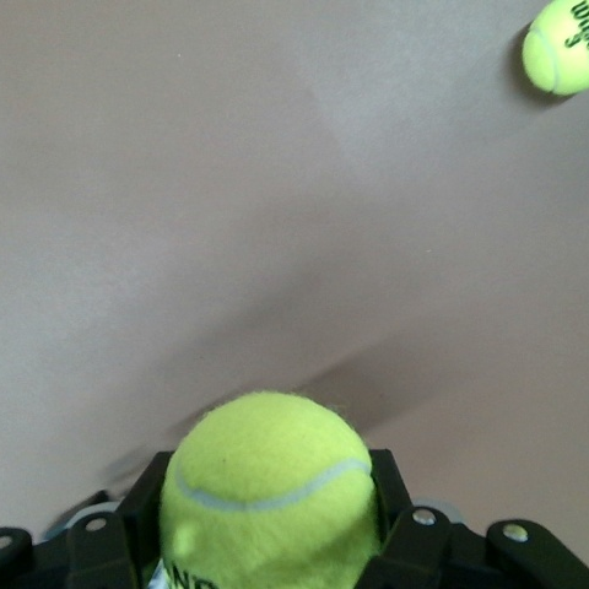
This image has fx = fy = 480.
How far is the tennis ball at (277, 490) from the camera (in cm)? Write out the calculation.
Real size ≈ 5.9 cm
Edges: (162, 490), (374, 490)
Size in pixels = 374 - 162 = 212 px
Distance from the camera = focal length * real size / size in pixels = 480 * 5.9 / 212 = 13.4 cm
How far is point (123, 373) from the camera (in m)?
0.493
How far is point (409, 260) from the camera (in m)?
0.436
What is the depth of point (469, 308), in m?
0.445
